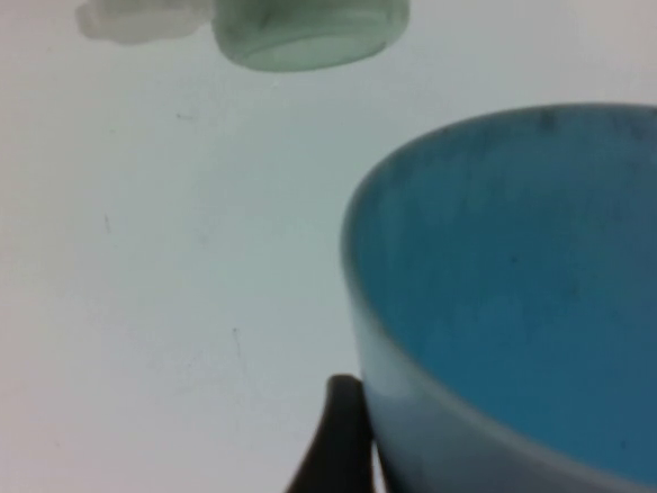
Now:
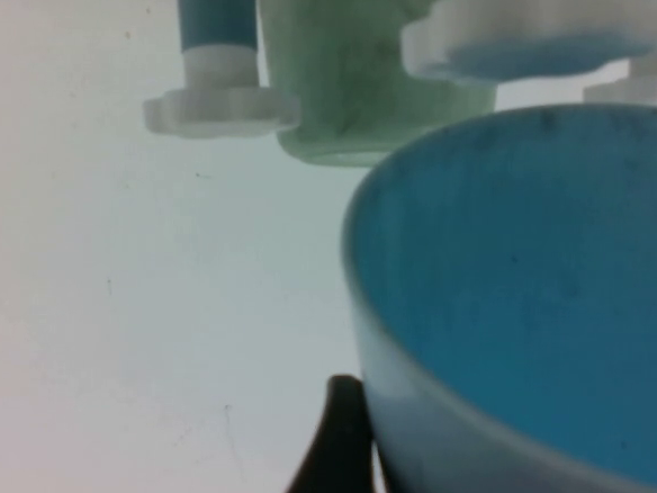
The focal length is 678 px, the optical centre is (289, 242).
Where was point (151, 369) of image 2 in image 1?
[158, 300]
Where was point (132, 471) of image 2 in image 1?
[153, 395]
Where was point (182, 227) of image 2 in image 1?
[168, 166]
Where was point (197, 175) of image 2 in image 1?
[175, 115]
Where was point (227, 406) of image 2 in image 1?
[234, 329]
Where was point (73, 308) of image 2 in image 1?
[78, 250]
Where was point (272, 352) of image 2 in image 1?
[269, 275]
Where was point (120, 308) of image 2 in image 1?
[122, 247]
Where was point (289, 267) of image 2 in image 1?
[274, 193]
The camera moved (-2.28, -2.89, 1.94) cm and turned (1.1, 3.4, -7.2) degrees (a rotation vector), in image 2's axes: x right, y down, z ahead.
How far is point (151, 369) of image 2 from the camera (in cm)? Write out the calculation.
In image 1: (158, 300)
Lens distortion: small
Corrected for the turn = (158, 300) rotated by (-1.1, -3.4, 7.2) degrees = (108, 294)
Disparity in y = 294 − 369 = -75 px
Pixels from centre = 294 − 242 = 52 px
Depth = (focal length × move down − pixels from centre × move ahead) ÷ disparity = (678 × (-2.89) − 52 × 1.94) ÷ (-75) = (-1959.42 − 100.88) ÷ (-75) = -2060.3 ÷ (-75) = 27.5 cm
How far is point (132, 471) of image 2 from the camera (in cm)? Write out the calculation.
In image 1: (153, 395)
Lens distortion: small
Corrected for the turn = (153, 395) rotated by (-1.1, -3.4, 7.2) degrees = (91, 390)
Disparity in y = 390 − 471 = -81 px
Pixels from centre = 390 − 242 = 148 px
Depth = (focal length × move down − pixels from centre × move ahead) ÷ disparity = (678 × (-2.89) − 148 × 1.94) ÷ (-81) = (-1959.42 − 287.12) ÷ (-81) = -2246.54 ÷ (-81) = 27.7 cm
